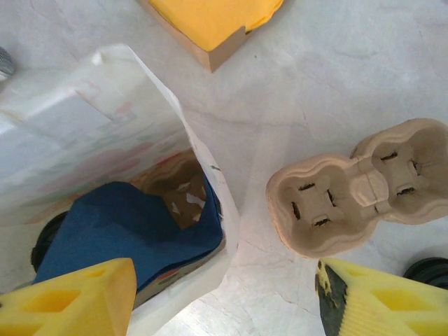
### Where along the depth axis is the brown pulp cup carrier at pixel (329, 199), counting from the camera?
roughly 0.331 meters

### Left of the end effector or right of it, where's the brown pulp cup carrier at pixel (329, 199)?
right

